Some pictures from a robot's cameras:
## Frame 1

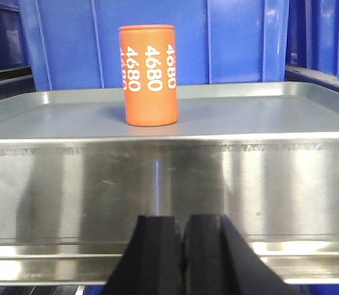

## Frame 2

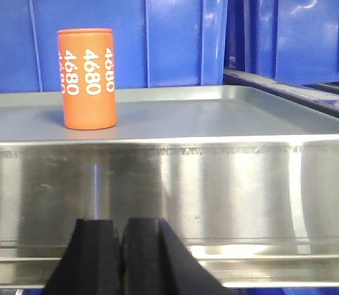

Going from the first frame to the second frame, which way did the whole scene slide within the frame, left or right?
Left
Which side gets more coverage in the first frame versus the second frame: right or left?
Left
